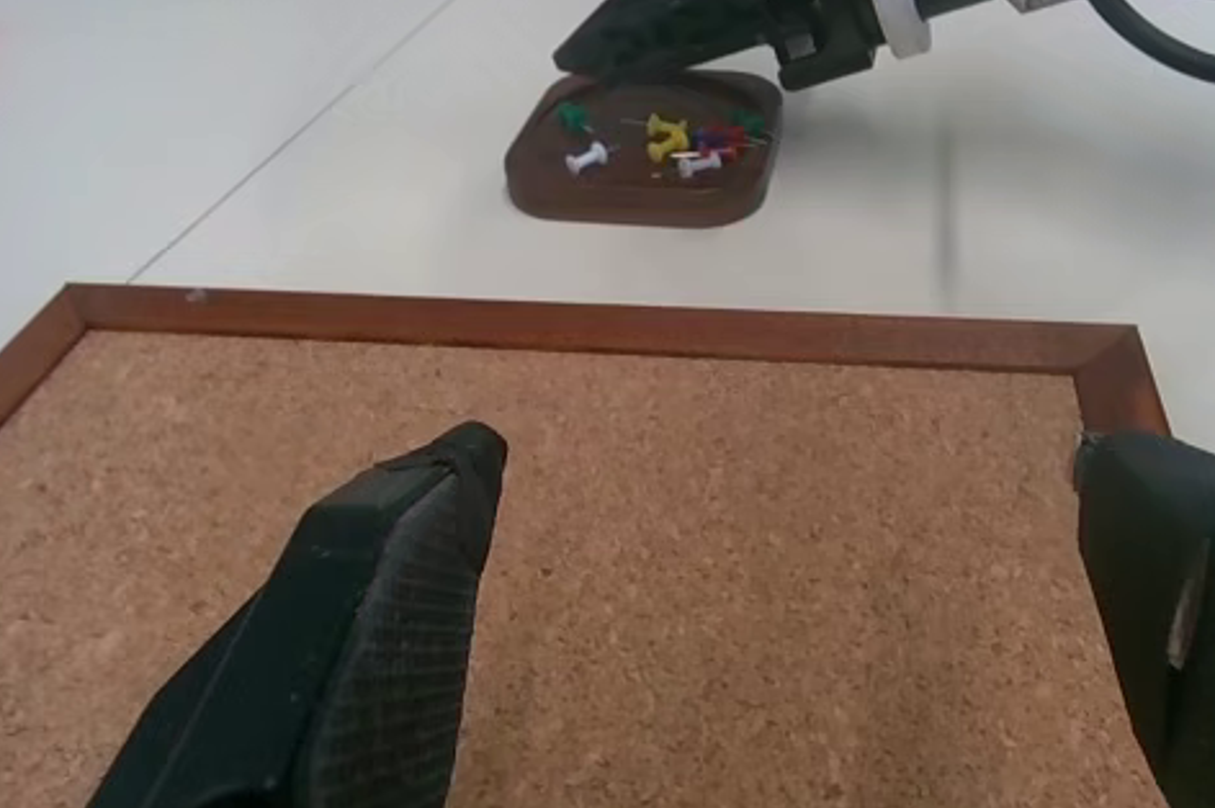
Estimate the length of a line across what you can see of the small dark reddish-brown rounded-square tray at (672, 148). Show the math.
Physical size ≈ 8.9 cm
Edges: (514, 141), (776, 153)
Apparent size = sqrt((776 - 514)^2 + (153 - 141)^2) = 262 px
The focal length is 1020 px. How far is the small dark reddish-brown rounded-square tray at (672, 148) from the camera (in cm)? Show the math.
Depth = focal length * physical size / apparent size = 1020 * 8.9 / 262 = 34.6 cm
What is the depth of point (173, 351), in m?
0.266
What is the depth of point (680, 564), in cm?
20.5
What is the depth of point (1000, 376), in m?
0.245
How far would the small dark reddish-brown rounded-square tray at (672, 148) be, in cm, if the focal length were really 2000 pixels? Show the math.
Depth = focal length * physical size / apparent size = 2000 * 8.9 / 262 = 67.9 cm
